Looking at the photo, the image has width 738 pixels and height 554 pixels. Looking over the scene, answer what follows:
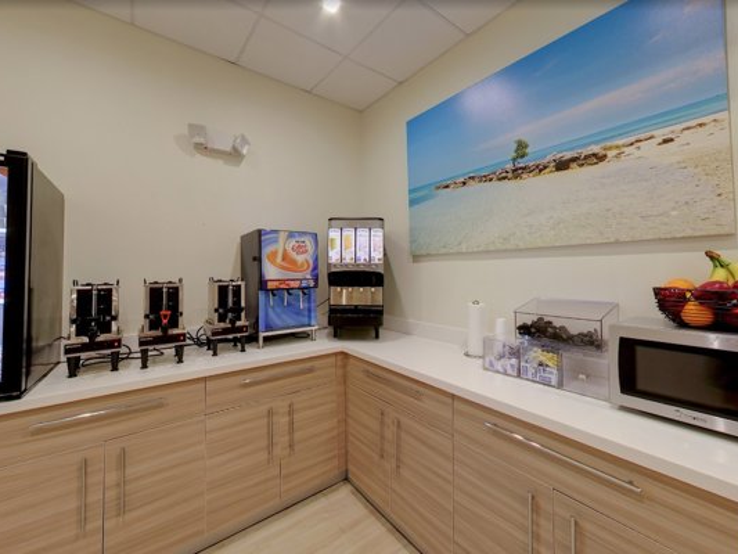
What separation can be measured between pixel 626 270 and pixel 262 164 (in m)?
2.04

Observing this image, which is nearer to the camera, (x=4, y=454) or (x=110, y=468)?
(x=4, y=454)

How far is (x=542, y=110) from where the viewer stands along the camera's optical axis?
1.64 m

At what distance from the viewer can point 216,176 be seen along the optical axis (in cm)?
190

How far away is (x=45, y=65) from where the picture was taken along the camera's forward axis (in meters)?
1.35

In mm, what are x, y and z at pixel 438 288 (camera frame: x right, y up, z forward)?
(388, -72, 2082)

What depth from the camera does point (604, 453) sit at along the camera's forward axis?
3.17 feet

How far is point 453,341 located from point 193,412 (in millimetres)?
1442

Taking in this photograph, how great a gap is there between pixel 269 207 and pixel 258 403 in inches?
51.5

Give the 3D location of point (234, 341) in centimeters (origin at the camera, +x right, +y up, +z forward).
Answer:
(-80, -37, 173)

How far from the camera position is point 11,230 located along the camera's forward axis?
37.1 inches

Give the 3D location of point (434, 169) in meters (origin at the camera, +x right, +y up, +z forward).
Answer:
(0.36, 0.67, 2.07)

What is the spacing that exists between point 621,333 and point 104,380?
185 cm

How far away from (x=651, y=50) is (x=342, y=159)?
5.78ft

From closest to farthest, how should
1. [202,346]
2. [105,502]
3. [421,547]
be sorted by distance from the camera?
[105,502] < [421,547] < [202,346]

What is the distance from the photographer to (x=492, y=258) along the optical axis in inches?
72.1

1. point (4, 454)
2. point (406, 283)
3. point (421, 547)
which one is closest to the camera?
point (4, 454)

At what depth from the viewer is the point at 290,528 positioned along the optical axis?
152 cm

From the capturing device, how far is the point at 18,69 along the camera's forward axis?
1284 millimetres

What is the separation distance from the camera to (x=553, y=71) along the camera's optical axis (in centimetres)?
161

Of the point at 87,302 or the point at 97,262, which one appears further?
the point at 97,262

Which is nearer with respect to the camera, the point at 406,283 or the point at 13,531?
the point at 13,531

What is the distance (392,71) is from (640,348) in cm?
202
